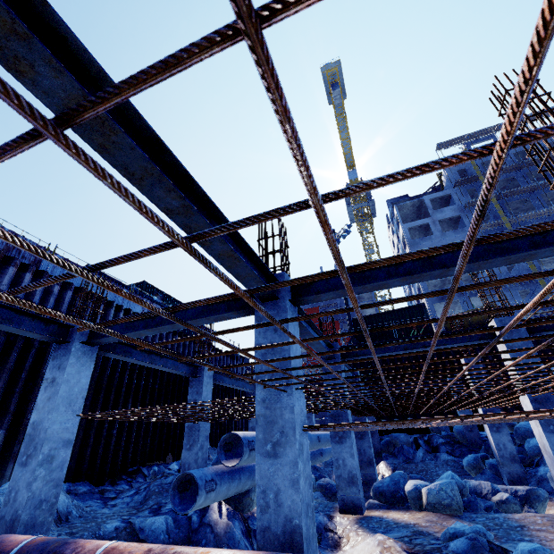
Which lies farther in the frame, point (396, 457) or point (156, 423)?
point (396, 457)

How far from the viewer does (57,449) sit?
18.4ft

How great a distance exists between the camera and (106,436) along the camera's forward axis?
455 inches

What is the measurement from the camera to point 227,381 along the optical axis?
1243cm

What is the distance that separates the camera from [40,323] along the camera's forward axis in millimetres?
6071

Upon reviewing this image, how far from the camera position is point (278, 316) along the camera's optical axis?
4791 mm

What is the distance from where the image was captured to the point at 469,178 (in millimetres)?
39657

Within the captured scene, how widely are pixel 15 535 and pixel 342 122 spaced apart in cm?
6435

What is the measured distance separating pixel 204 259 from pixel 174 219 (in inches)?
88.5

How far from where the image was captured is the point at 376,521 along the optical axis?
6577 mm

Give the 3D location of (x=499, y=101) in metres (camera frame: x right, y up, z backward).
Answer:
(4.31, 3.41, -5.53)

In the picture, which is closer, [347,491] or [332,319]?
[347,491]

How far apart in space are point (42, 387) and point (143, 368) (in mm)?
8172

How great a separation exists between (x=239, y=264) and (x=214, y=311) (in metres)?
2.08

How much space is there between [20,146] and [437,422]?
4897 millimetres

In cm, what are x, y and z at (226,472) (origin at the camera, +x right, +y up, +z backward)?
(-117, -452, -662)

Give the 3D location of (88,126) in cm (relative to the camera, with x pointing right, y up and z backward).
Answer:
(-139, 111, -213)

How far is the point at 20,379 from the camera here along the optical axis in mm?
9174

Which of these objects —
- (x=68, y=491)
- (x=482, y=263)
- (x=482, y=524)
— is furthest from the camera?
(x=68, y=491)

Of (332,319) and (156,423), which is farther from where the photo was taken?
(156,423)

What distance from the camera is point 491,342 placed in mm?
2277

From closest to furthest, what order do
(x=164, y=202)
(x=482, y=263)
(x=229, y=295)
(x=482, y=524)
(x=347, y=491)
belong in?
(x=229, y=295) → (x=164, y=202) → (x=482, y=263) → (x=482, y=524) → (x=347, y=491)

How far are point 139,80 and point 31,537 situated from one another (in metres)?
5.67
